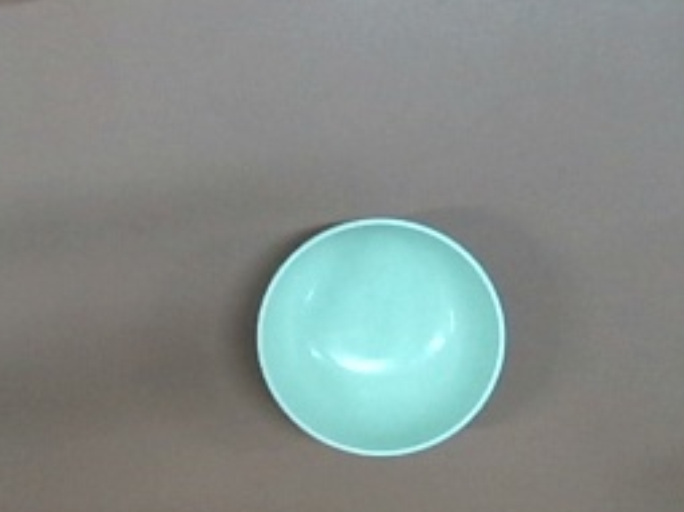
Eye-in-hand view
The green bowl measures 14.1 cm across.
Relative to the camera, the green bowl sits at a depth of 61.7 cm.
